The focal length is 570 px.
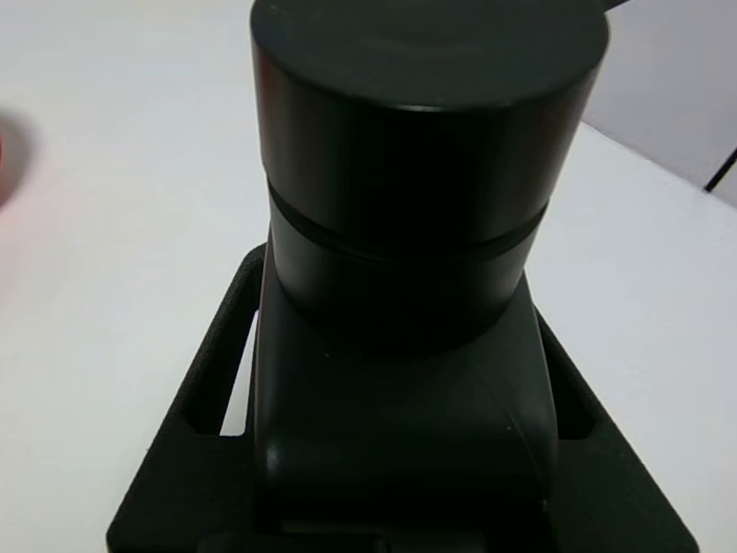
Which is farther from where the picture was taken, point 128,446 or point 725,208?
point 725,208

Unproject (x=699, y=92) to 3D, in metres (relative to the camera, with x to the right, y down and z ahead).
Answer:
(0.148, -0.082, 0.270)

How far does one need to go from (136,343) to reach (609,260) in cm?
19.5

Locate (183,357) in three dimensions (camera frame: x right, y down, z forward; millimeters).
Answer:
(-63, 27, 190)

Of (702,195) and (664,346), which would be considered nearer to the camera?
(664,346)

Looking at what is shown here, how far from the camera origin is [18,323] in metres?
0.19

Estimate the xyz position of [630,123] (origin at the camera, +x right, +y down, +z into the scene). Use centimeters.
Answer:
(13.0, -7.6, 29.9)

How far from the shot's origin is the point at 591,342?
0.22 metres

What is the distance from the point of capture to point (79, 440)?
165mm

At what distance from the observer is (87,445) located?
16.4cm

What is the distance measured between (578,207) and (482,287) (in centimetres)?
22.7

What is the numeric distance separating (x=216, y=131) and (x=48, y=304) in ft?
0.39

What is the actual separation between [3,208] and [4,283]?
42 mm

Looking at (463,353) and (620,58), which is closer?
(463,353)

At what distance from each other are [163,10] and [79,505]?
30.3 cm

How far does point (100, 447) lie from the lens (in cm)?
16.5

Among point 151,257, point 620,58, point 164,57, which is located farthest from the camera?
point 164,57

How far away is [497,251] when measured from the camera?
0.205ft

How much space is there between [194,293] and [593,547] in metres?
0.17

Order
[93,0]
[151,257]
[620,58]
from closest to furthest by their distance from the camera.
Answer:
[151,257] < [620,58] < [93,0]

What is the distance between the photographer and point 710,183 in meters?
0.29

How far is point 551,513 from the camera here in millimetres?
69

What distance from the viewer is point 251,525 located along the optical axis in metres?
0.07
